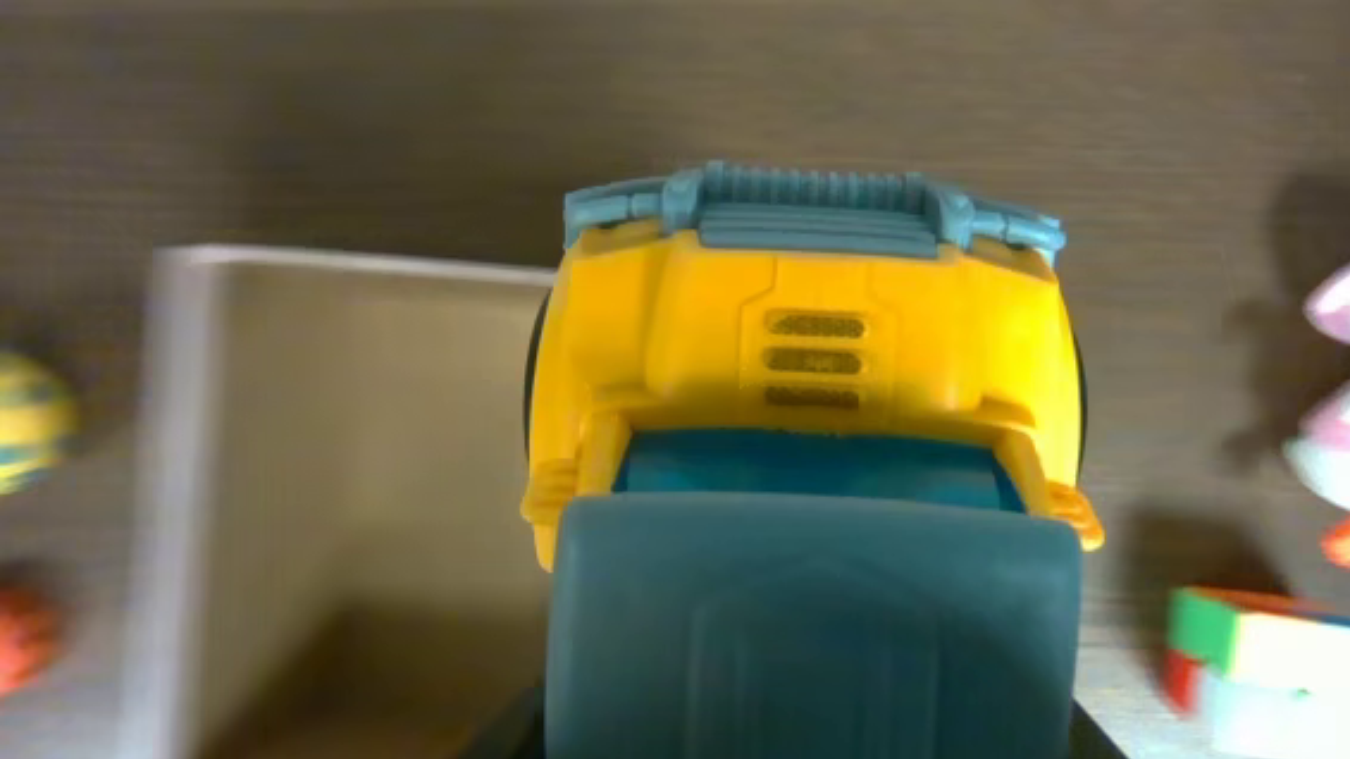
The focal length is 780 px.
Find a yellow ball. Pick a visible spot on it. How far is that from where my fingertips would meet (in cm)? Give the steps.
Where the fingertips would meet: at (754, 711), depth ≈ 9.5 cm
Yellow ball: at (39, 418), depth ≈ 33.4 cm
Ahead = object depth - fingertip depth = 33.4 - 9.5 = 23.9 cm
Right of the fingertips ≈ -31.2 cm
Down from the fingertips ≈ -3.8 cm
Straight-line distance = √(ahead² + right² + down²) = √(23.9² + (-31.2)² + (-3.8)²) = 39.5 cm
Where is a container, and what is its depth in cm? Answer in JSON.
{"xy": [342, 588], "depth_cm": 34.6}
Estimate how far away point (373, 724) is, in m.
0.339
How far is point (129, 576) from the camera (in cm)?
35.9
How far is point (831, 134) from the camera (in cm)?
33.1
